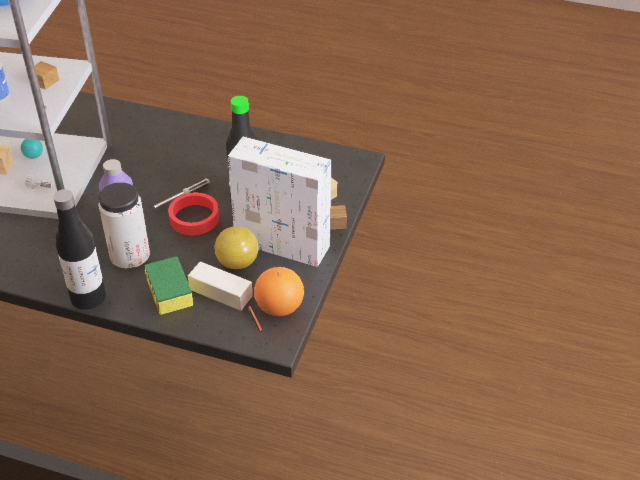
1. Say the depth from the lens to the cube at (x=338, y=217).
I'd estimate 1.70 m.
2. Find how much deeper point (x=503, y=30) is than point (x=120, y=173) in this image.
That's about 2.18 m.
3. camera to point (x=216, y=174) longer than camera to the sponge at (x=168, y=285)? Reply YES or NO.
YES
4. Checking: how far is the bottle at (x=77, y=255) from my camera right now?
Looks like 1.48 m.
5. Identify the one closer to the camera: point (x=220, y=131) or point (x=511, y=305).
I'd say point (x=220, y=131).
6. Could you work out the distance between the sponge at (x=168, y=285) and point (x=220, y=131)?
Roughly 0.48 m in a straight line.
